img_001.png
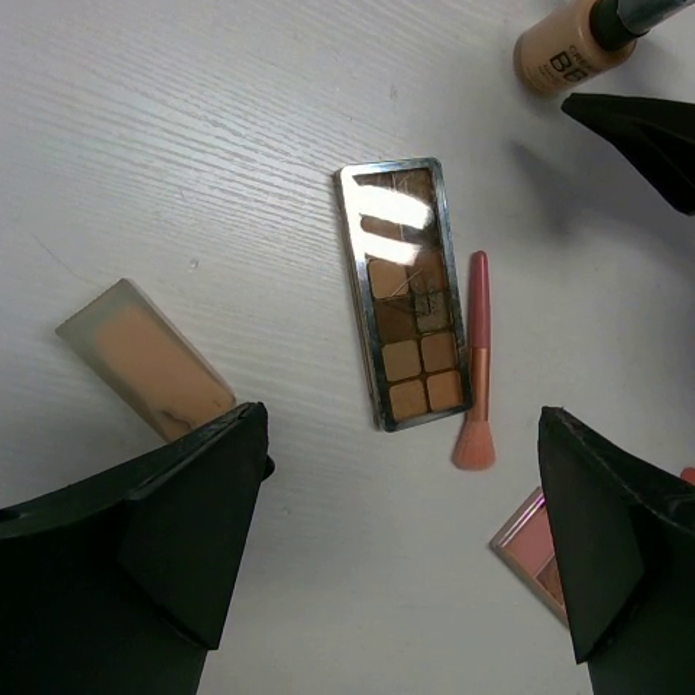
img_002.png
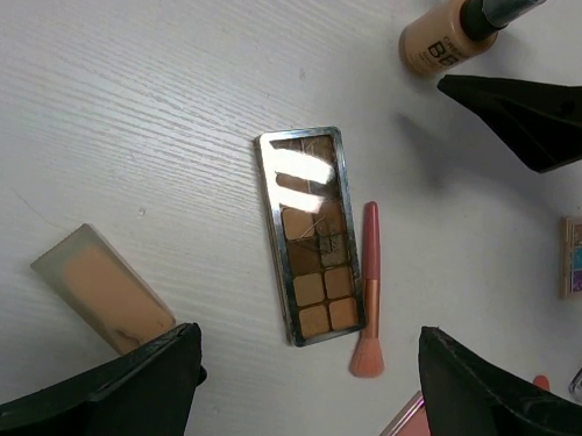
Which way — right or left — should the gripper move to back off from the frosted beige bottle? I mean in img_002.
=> left
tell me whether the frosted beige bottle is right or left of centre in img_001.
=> right
